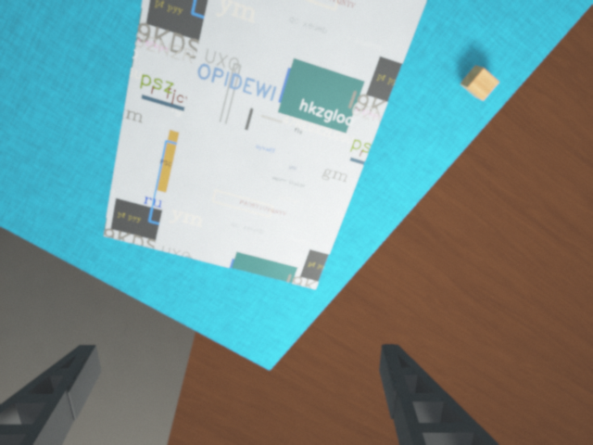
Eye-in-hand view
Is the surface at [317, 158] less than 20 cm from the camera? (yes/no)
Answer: no
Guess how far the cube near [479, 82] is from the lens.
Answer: about 38.2 cm
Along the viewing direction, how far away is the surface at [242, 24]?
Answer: about 37.4 cm
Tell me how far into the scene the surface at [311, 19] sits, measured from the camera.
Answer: about 37.5 cm
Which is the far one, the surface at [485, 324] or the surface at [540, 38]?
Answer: the surface at [485, 324]
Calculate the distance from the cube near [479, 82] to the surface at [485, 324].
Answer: about 130.6 cm
